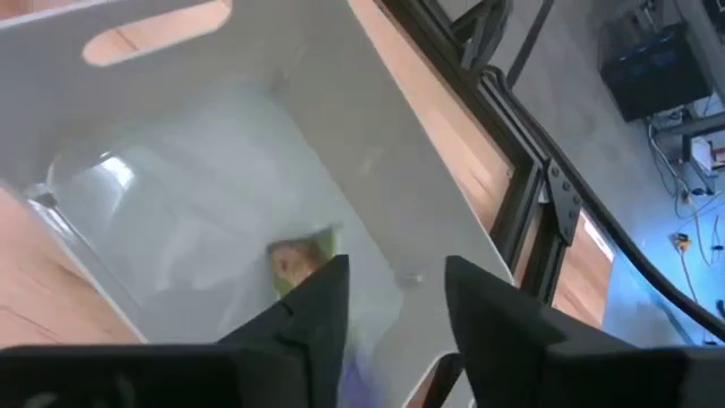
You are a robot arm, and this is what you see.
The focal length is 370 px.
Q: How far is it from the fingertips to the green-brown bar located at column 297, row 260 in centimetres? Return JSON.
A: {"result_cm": 11.0}
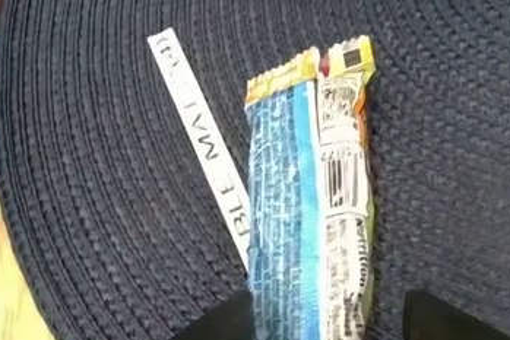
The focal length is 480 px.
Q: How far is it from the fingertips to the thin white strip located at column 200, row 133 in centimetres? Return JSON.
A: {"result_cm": 7.6}
